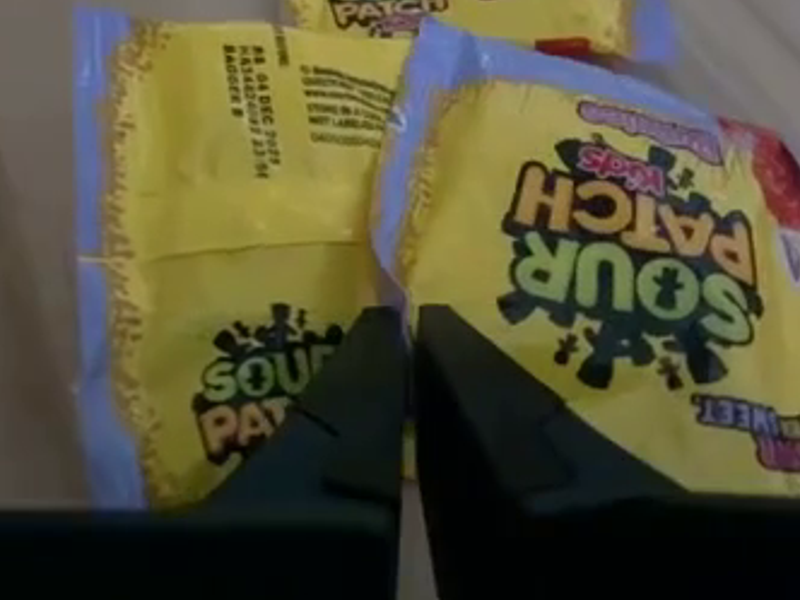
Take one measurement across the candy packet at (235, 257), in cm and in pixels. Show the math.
True size ≈ 4.3 cm
Opposite edges: (78, 257), (372, 257)
Size in the image = 372 − 78 = 294 px
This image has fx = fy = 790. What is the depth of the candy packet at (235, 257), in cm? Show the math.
Depth = focal length × true size ÷ size in the image = 790 × 4.3 ÷ 294 = 11.6 cm
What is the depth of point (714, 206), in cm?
11.7
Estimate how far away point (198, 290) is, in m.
0.111
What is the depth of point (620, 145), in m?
0.119
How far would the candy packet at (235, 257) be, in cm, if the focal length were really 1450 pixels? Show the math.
Depth = focal length × true size ÷ size in the image = 1450 × 4.3 ÷ 294 = 21.2 cm
